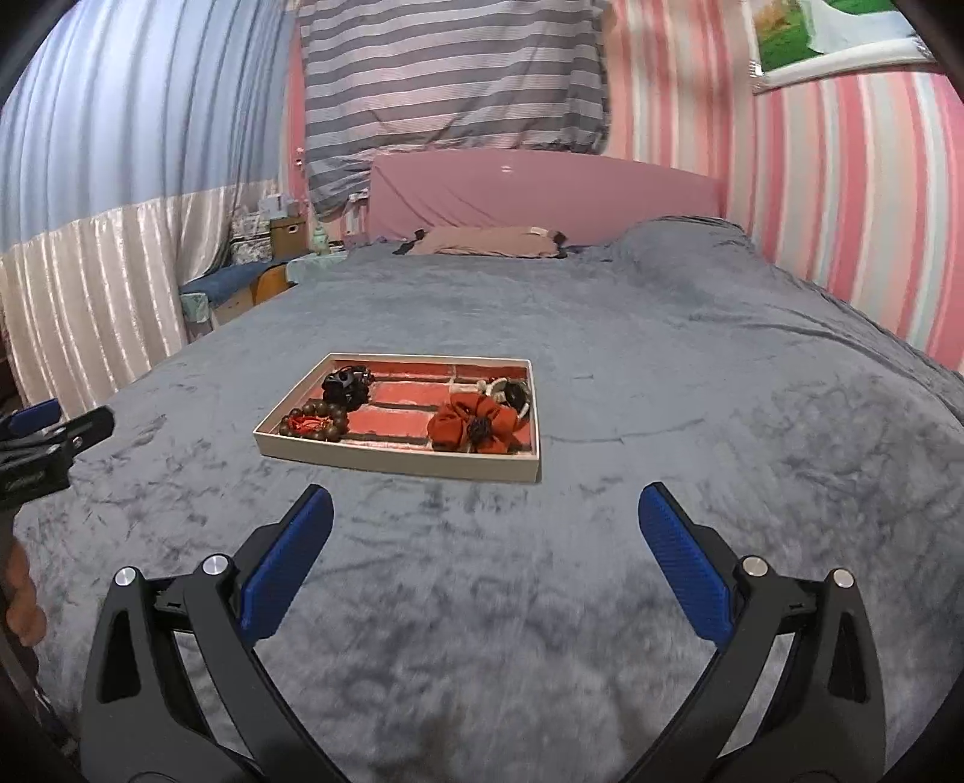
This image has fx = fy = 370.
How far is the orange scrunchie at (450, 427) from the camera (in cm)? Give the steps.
Real size ≈ 9.5 cm
Opposite edges: (431, 419), (517, 426)
Apparent size = √((517 - 431)² + (426 - 419)²) = 86 px
Depth = focal length · real size / apparent size = 370 · 9.5 / 86 = 40.9 cm
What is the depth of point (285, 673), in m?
0.173
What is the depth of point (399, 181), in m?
1.829
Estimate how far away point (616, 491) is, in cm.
35.8
